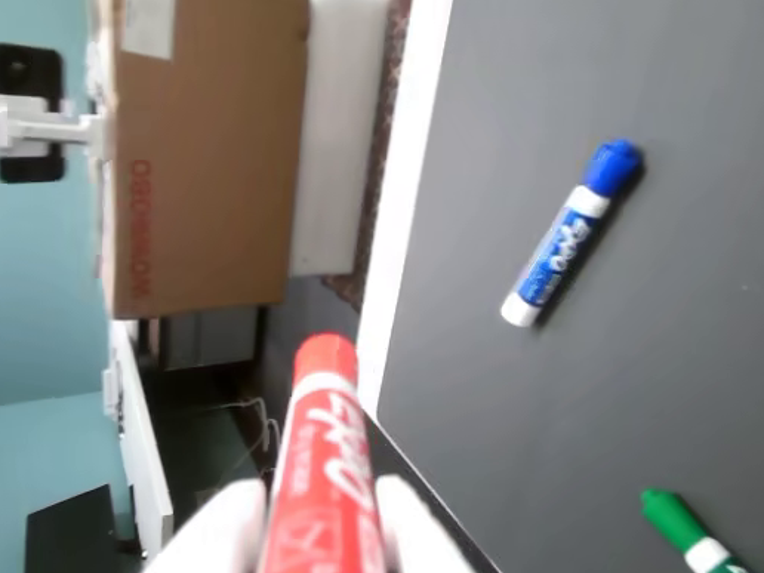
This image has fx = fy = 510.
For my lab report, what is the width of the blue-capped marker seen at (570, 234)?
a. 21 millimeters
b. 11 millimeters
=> a.
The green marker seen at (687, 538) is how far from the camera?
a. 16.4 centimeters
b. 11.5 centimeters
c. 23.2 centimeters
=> c.
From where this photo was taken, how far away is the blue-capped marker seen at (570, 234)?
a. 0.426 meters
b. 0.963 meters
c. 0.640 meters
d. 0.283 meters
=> d.
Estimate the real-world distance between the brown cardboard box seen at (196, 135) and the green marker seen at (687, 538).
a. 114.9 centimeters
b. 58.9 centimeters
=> b.
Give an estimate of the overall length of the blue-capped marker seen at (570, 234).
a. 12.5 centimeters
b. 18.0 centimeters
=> a.
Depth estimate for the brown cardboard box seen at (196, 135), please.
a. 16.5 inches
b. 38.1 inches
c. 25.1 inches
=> c.
